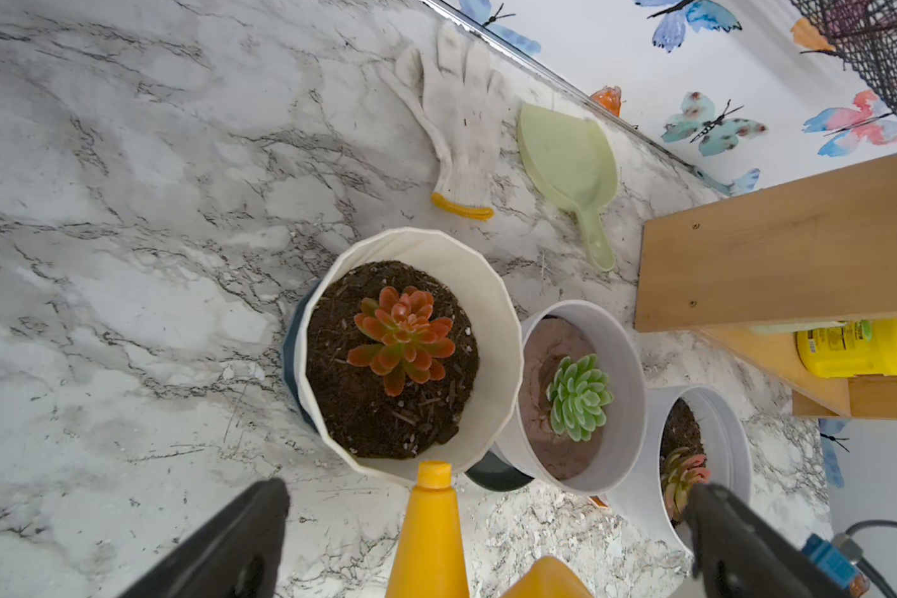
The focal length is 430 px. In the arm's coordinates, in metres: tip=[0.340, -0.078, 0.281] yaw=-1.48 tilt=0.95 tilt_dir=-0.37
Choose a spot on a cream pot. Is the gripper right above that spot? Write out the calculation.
Cream pot: at (497, 336)
Going straight down, the gripper lands at: (292, 451)
Error right in the picture ≈ 0.109 m
Error up in the picture ≈ 0.071 m
Picture right, in the arm's axes = (cos(yaw), sin(yaw)) = (cos(-1.48), sin(-1.48)) = (0.091, -0.996)
Picture up, in the arm's axes = (-sin(yaw), cos(yaw)) = (0.996, 0.091)
Move = error right × picture right + error up × picture up = 0.109 × (0.091, -0.996) + 0.071 × (0.996, 0.091) = (0.081, -0.102) m
New position = tip + move = (0.340, -0.078) + (0.081, -0.102) = (0.421, -0.180) m
Length of the move = √(0.081² + (-0.102)²) = 0.130 m
Lined up (within 0.02 m)? 0.130 ≥ 0.02, so no
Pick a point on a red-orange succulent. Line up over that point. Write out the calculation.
Red-orange succulent: at (402, 336)
Going straight down, the gripper lands at: (292, 451)
Error right in the picture ≈ 0.036 m
Error up in the picture ≈ 0.063 m
Picture right, in the arm's axes = (cos(yaw), sin(yaw)) = (cos(-1.48), sin(-1.48)) = (0.091, -0.996)
Picture up, in the arm's axes = (-sin(yaw), cos(yaw)) = (0.996, 0.091)
Move = error right × picture right + error up × picture up = 0.036 × (0.091, -0.996) + 0.063 × (0.996, 0.091) = (0.066, -0.030) m
New position = tip + move = (0.340, -0.078) + (0.066, -0.030) = (0.406, -0.108) m
Length of the move = √(0.066² + (-0.030)²) = 0.072 m
Already lined up (within 0.02 m)? 0.072 ≥ 0.02, so no
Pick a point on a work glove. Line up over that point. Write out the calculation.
Work glove: at (459, 117)
Going straight down, the gripper lands at: (292, 451)
Error right in the picture ≈ 0.120 m
Error up in the picture ≈ 0.303 m
Picture right, in the arm's axes = (cos(yaw), sin(yaw)) = (cos(-1.48), sin(-1.48)) = (0.091, -0.996)
Picture up, in the arm's axes = (-sin(yaw), cos(yaw)) = (0.996, 0.091)
Move = error right × picture right + error up × picture up = 0.120 × (0.091, -0.996) + 0.303 × (0.996, 0.091) = (0.313, -0.092) m
New position = tip + move = (0.340, -0.078) + (0.313, -0.092) = (0.653, -0.170) m
Length of the move = √(0.313² + (-0.092)²) = 0.326 m
Already lined up (within 0.02 m)? 0.326 ≥ 0.02, so no
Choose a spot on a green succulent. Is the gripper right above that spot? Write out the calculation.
Green succulent: at (579, 396)
Going straight down, the gripper lands at: (292, 451)
Error right in the picture ≈ 0.176 m
Error up in the picture ≈ 0.034 m
Picture right, in the arm's axes = (cos(yaw), sin(yaw)) = (cos(-1.48), sin(-1.48)) = (0.091, -0.996)
Picture up, in the arm's axes = (-sin(yaw), cos(yaw)) = (0.996, 0.091)
Move = error right × picture right + error up × picture up = 0.176 × (0.091, -0.996) + 0.034 × (0.996, 0.091) = (0.050, -0.172) m
New position = tip + move = (0.340, -0.078) + (0.050, -0.172) = (0.390, -0.250) m
Length of the move = √(0.050² + (-0.172)²) = 0.179 m
Lined up (within 0.02 m)? 0.179 ≥ 0.02, so no
